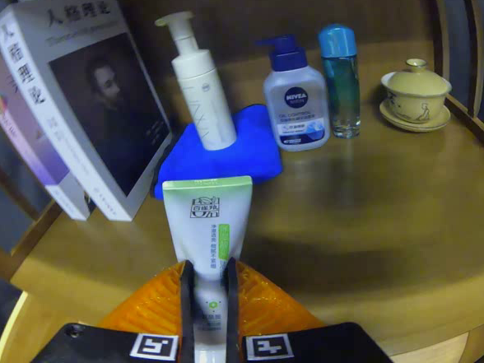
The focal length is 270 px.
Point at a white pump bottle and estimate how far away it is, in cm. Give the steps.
Position in the image: (201, 85)
Edges: (180, 87), (218, 73)
Span in pixels = √((218 − 180)² + (87 − 73)²) = 40 px
Actual span ≈ 4.3 cm
Distance from the camera = focal length × actual span ÷ span in pixels = 270 × 4.3 ÷ 40 = 29.0 cm
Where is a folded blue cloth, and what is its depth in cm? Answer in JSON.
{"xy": [250, 158], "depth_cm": 26.0}
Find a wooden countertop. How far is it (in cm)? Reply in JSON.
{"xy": [382, 220], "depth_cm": 17.8}
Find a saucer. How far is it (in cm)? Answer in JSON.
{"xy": [416, 127], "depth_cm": 23.2}
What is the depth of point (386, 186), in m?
0.20
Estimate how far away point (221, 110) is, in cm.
28.6
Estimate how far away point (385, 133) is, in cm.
26.5
